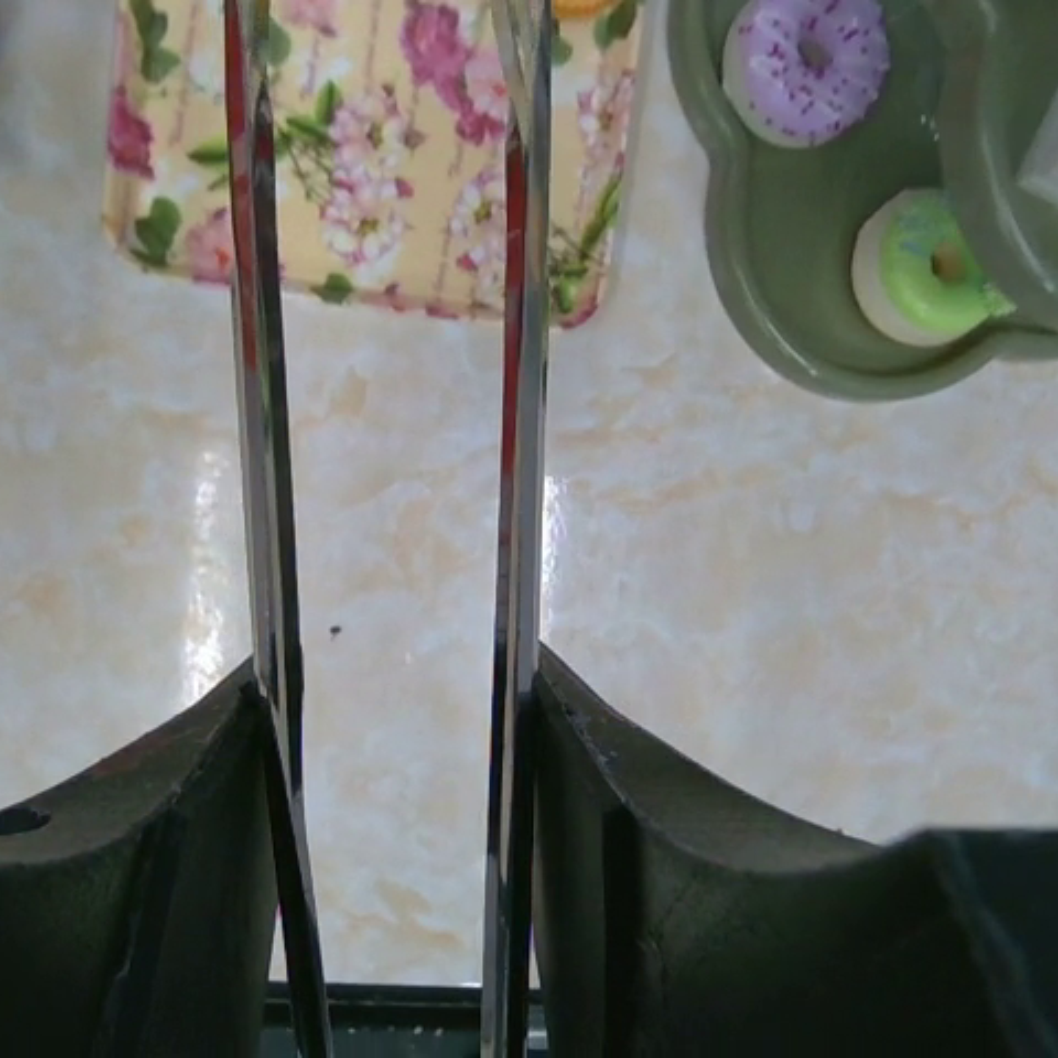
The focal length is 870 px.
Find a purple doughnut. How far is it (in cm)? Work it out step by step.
Position in the image: (807, 60)
Opposite edges: (724, 73), (884, 73)
Span in pixels = 884 - 724 = 160 px
True span ≈ 6.6 cm
Depth = focal length * true span / span in pixels = 870 * 6.6 / 160 = 35.9 cm
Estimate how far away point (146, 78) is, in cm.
35.8
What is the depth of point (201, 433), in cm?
37.9
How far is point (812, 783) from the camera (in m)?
0.428
